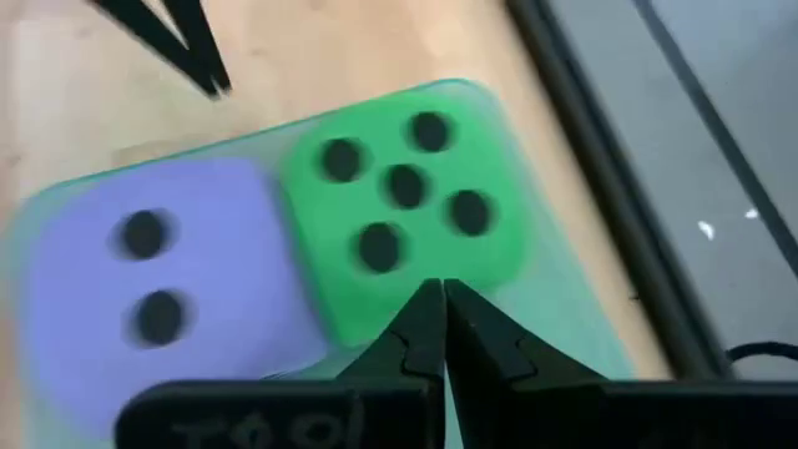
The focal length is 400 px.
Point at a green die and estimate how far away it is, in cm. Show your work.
Pixel: (399, 205)
Opposite edges: (299, 244), (513, 169)
Size in pixels = √((513 - 299)² + (244 - 169)²) = 227 px
Actual size ≈ 7.6 cm
Distance = focal length · actual size / size in pixels = 400 · 7.6 / 227 = 13.4 cm
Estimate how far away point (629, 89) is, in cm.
136.1
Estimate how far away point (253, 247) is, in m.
0.128
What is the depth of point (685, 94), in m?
1.378
